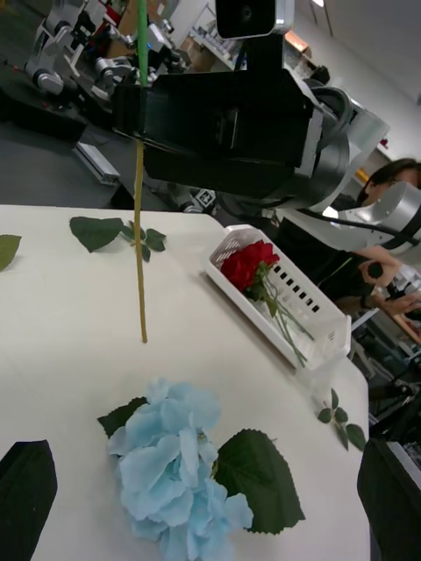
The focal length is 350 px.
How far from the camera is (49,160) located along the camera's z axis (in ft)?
7.844

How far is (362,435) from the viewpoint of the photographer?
72.3 centimetres

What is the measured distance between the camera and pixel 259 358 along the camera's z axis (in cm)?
68.2

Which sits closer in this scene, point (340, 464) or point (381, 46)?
point (340, 464)

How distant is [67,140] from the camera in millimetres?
2730

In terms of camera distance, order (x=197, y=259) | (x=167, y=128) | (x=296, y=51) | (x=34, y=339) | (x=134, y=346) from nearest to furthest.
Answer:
(x=167, y=128)
(x=34, y=339)
(x=134, y=346)
(x=197, y=259)
(x=296, y=51)

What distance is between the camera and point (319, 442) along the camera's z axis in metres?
0.612

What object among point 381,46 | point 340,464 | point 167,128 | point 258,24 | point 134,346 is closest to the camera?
point 167,128

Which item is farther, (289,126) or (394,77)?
(394,77)

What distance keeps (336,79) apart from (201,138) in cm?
611.4

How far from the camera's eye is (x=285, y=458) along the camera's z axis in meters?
0.518

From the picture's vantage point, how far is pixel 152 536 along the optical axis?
0.305m

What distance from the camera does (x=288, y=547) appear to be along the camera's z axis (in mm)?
403

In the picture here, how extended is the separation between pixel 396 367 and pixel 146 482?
4.294m

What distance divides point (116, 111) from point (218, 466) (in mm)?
338

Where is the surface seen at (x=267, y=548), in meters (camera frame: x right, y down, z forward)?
(0.066, 0.302, 0.383)

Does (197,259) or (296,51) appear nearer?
(197,259)

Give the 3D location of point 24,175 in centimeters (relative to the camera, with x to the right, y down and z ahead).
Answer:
(-111.6, -64.0, 207.4)

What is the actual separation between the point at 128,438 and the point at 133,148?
12.862ft

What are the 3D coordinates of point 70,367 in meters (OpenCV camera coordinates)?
(-0.154, 0.098, 0.383)

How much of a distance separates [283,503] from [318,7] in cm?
634.4

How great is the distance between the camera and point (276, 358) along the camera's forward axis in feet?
2.418

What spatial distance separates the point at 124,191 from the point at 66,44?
1078mm
